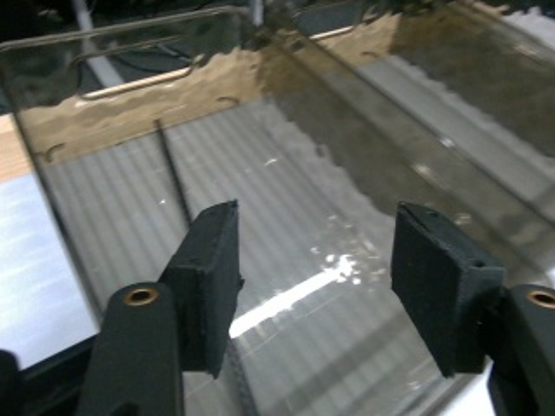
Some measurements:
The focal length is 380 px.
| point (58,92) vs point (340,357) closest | point (340,357) |
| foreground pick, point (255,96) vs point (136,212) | point (136,212) |
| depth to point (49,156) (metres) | 0.257 |
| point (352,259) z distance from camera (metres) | 0.235 |
